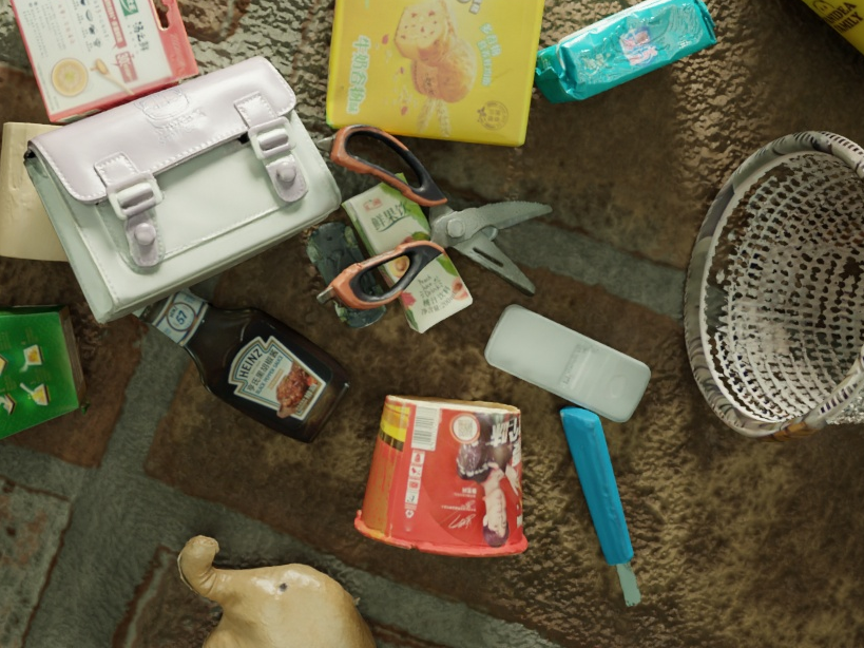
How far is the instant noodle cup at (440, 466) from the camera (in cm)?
76.8
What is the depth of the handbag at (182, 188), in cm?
73.1
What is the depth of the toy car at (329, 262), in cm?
80.1
